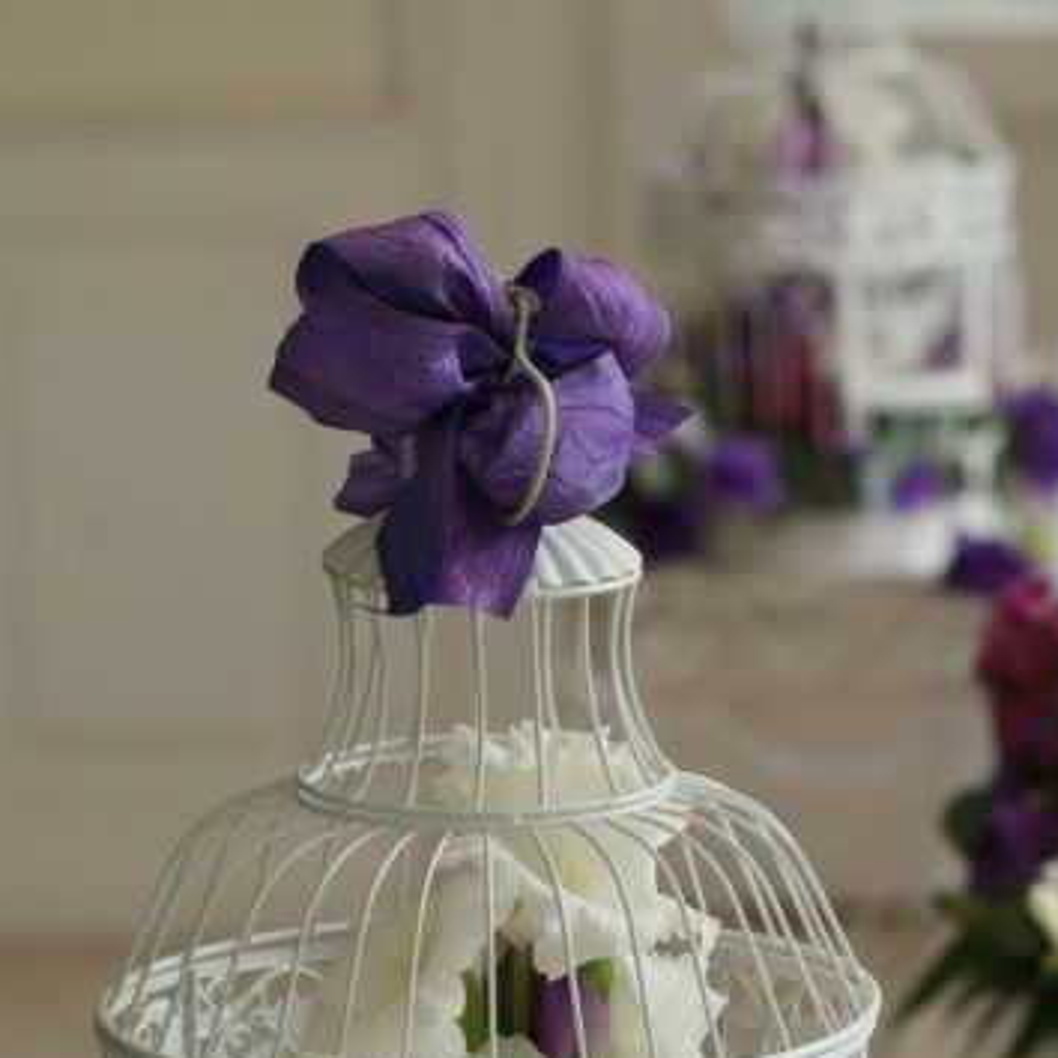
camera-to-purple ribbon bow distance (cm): 160
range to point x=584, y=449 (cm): 161
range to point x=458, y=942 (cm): 163
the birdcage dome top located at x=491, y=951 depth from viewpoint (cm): 163
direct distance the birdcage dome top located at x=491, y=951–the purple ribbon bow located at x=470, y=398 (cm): 16
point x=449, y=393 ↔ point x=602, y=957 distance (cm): 18
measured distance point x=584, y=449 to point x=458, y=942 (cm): 15
